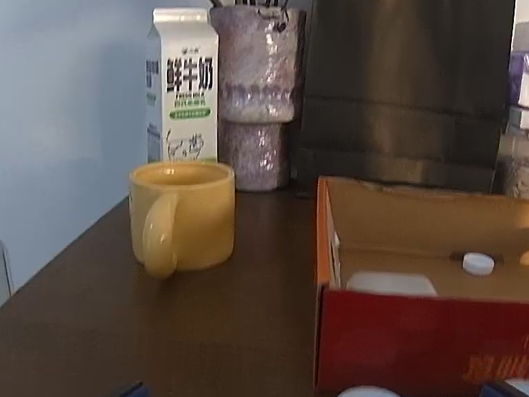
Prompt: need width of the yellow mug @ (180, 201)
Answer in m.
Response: ~0.090 meters

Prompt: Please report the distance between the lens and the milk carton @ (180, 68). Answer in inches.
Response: ~21.6 inches

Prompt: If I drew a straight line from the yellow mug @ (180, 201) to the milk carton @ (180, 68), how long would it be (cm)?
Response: ~22.8 centimeters

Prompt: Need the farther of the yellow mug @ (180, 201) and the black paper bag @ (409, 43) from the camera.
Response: the black paper bag

